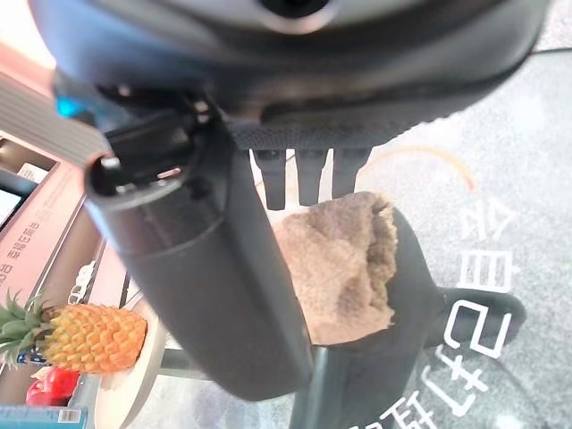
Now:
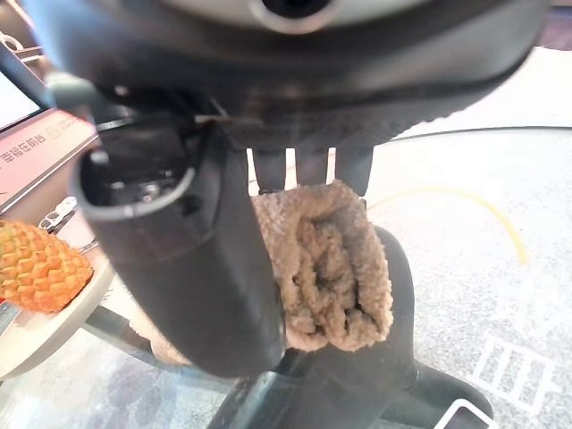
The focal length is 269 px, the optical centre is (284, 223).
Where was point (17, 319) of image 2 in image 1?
[102, 385]
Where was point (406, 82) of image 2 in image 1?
on the gripper
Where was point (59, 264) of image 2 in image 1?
[118, 326]
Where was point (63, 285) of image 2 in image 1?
[128, 342]
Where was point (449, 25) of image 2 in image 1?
on the gripper
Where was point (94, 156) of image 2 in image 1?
on the gripper
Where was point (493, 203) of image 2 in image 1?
[441, 147]
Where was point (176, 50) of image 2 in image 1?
on the gripper
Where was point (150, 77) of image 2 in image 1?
on the gripper
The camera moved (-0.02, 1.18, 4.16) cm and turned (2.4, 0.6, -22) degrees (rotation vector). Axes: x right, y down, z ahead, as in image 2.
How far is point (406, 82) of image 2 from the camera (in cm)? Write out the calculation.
In image 1: it moves with the camera, so can't triangulate
Depth by eye ≈ 4.7 cm
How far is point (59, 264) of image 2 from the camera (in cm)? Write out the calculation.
In image 1: (118, 326)
Lens distortion: small
Without the rotation = (118, 326) rotated by (-2.4, -0.6, 22) degrees = (83, 267)
Shift in x = 83 - 59 = 24 px
Pixels from centre = 83 - 284 = -201 px
Depth = (focal length · move right - pixels from centre · move ahead) / shift = (269 · (-0.02) - (-201) · 4.16) / 24 = (-5.38 - (-836.16)) / 24 = 830.78 / 24 = 34.6 cm
